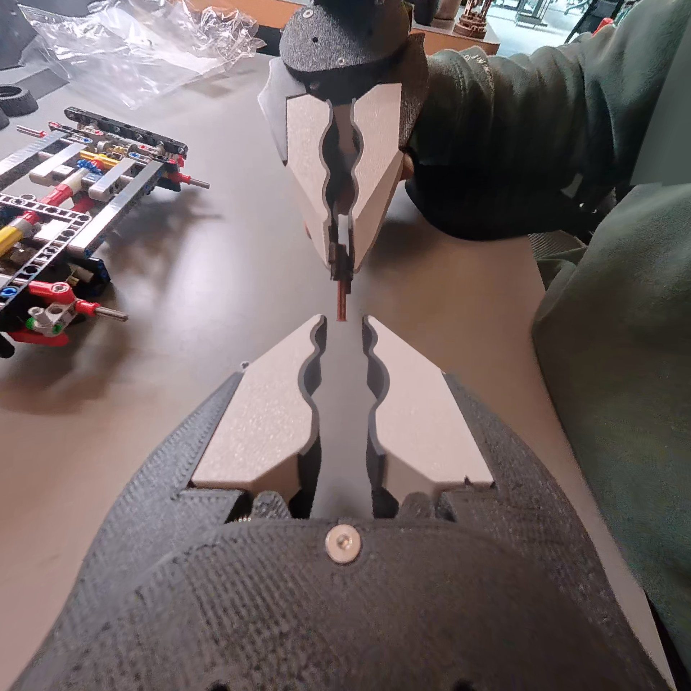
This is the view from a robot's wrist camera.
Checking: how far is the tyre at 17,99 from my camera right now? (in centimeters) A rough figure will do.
30
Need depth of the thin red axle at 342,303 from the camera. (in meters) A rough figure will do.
0.16
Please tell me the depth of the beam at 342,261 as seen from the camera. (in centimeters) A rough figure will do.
15
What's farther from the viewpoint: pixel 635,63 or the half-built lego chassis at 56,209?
pixel 635,63
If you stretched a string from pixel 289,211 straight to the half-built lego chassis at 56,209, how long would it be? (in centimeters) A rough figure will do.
17
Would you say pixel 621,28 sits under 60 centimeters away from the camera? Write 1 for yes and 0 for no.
1
